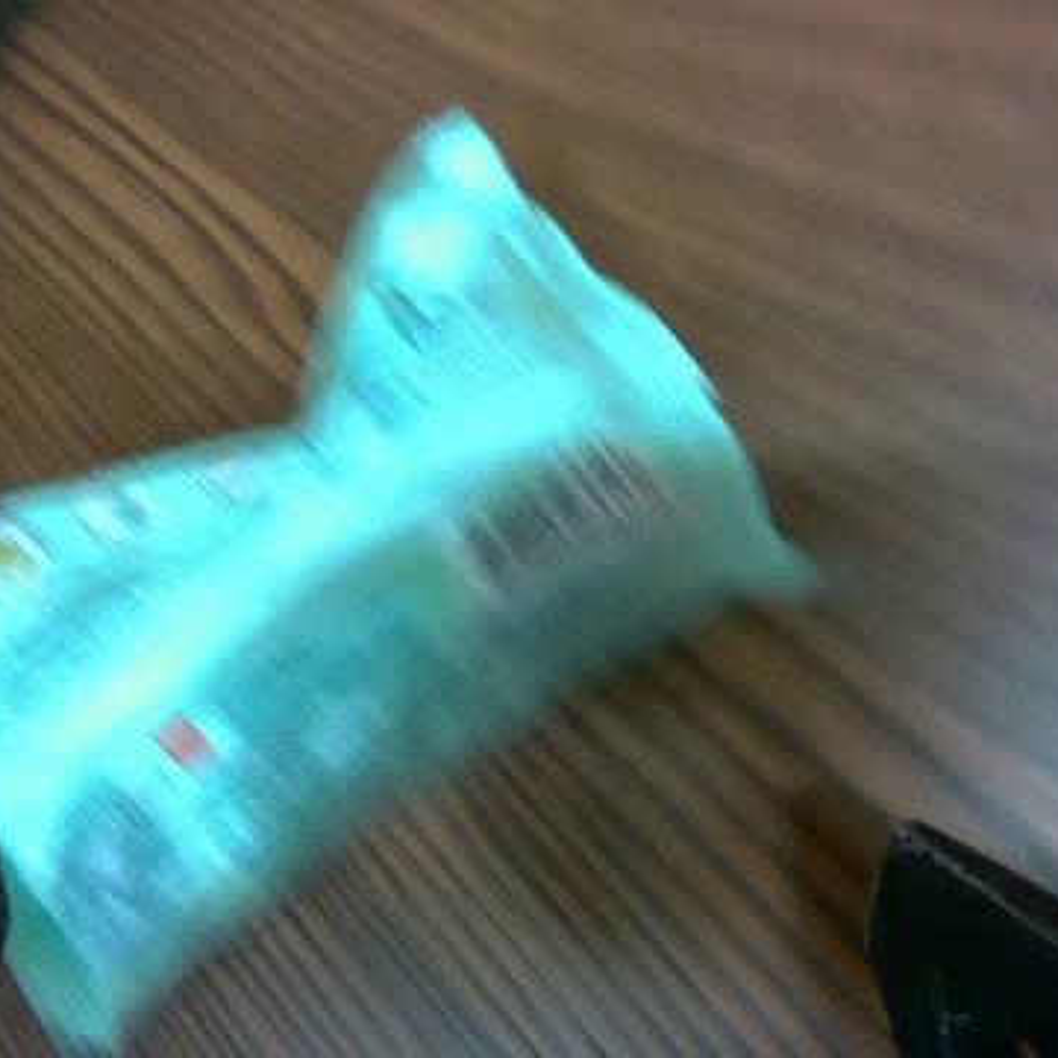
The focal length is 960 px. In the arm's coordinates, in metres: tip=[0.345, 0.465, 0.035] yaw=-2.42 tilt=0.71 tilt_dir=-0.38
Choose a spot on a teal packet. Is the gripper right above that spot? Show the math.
Teal packet: pixel (236, 630)
Going straight down, the gripper lands at: (555, 822)
Offset right in the image ≈ -0.032 m
Offset up in the image ≈ 0.026 m
Image right, in the arm's axes = (cos(yaw), sin(yaw)) = (cos(-2.42), sin(-2.42)) = (-0.751, -0.661)
Image up, in the arm's axes = (-sin(yaw), cos(yaw)) = (0.661, -0.751)
Move = offset right × image right + offset up × image up = -0.032 × (-0.751, -0.661) + 0.026 × (0.661, -0.751) = (0.041, 0.002) m
Target = tip + move = (0.345, 0.465) + (0.041, 0.002) = (0.386, 0.467) m
Length of the move = √(0.041² + 0.002²) = 0.041 m
Lined up (within 0.02 m)? 0.041 ≥ 0.02, so no
